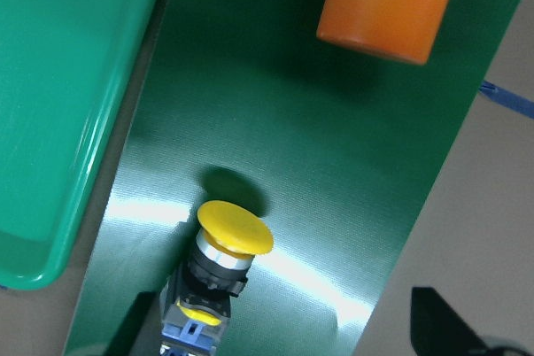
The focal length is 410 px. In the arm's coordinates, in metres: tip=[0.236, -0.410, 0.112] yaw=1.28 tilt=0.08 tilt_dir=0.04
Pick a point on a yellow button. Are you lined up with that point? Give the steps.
Yellow button: pixel (234, 226)
Going straight down, the gripper lands at: (273, 244)
Gap right in the picture ≈ -0.019 m
Gap up in the picture ≈ 0.018 m
Picture right, in the arm's axes = (cos(yaw), sin(yaw)) = (cos(1.28), sin(1.28)) = (0.287, 0.958)
Picture up, in the arm's axes = (-sin(yaw), cos(yaw)) = (-0.958, 0.287)
Move = gap right · picture right + gap up · picture up = -0.019 · (0.287, 0.958) + 0.018 · (-0.958, 0.287) = (-0.023, -0.013) m
Target = tip + move = (0.236, -0.410) + (-0.023, -0.013) = (0.213, -0.423) m
Distance to move = √((-0.023)² + (-0.013)²) = 0.026 m
Lined up (within 0.02 m)? 0.026 ≥ 0.02, so no
